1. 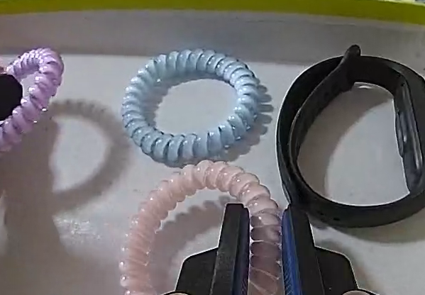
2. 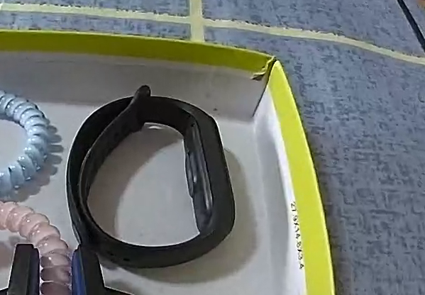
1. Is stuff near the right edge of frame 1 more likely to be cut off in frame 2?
no
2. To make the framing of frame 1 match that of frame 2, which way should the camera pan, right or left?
right
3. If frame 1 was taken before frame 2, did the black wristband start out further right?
yes
